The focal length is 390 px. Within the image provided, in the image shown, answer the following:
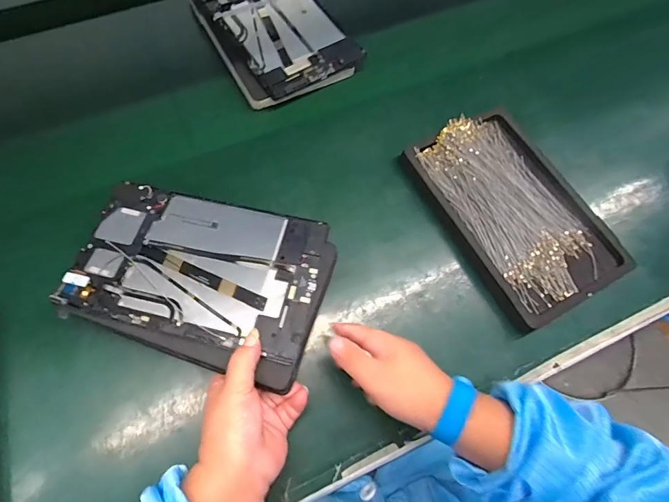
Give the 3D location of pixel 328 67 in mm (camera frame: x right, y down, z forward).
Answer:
(-9, -246, 524)

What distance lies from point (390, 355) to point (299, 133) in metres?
0.327

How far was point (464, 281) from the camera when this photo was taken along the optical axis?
17.70 inches

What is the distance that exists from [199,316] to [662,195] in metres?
0.577

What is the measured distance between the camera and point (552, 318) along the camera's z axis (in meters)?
0.432

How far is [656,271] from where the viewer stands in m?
0.472

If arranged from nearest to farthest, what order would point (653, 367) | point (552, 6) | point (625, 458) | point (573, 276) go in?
1. point (625, 458)
2. point (573, 276)
3. point (653, 367)
4. point (552, 6)

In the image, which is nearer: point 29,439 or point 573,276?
point 29,439

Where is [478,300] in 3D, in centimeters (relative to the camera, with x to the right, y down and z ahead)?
(15.7, 5.4, 44.9)

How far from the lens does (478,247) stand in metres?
0.450

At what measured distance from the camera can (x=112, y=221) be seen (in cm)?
39.7

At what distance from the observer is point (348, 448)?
1.231 ft

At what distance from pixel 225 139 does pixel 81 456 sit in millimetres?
391

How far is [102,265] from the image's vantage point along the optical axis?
1.219ft

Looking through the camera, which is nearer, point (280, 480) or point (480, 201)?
point (280, 480)

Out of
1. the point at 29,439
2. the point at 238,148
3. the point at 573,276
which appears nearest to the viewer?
the point at 29,439

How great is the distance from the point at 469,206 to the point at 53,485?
0.505 m

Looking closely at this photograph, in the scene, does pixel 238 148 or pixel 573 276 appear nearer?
pixel 573 276

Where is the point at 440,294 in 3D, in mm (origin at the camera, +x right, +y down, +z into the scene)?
(116, 48, 445)

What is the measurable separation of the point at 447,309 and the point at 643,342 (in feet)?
3.361

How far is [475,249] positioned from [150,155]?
1.359 feet

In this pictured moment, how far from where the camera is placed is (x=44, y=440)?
348mm

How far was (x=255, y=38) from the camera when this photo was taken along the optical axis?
0.532 metres
